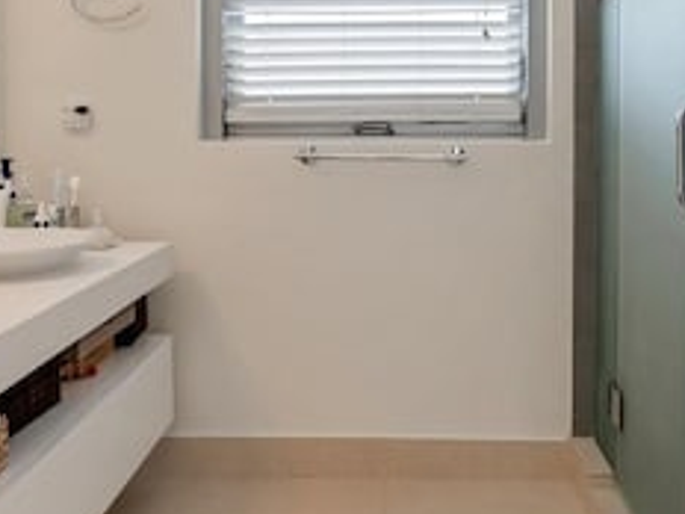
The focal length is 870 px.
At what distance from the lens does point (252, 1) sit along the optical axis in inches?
110

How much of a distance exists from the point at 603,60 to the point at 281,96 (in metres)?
1.04

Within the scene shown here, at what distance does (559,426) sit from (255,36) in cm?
159

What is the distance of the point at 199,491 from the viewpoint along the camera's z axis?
2768mm

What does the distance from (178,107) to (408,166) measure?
747mm

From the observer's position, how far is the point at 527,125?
110 inches

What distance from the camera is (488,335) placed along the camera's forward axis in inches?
109

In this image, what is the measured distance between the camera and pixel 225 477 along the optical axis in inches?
112

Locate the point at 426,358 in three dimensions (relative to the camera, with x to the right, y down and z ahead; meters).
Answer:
(0.27, 0.31, 2.79)

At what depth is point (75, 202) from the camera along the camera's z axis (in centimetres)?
272

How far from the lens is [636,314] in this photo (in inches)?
87.6

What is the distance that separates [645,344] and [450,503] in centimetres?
84

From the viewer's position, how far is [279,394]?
283 centimetres

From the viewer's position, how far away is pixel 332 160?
271 centimetres

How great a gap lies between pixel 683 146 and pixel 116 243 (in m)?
1.67

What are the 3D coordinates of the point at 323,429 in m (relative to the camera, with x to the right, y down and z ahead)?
(-0.05, 0.53, 2.85)

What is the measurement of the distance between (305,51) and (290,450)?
4.19 ft

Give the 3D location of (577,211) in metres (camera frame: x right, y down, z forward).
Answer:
(0.74, -0.15, 2.68)
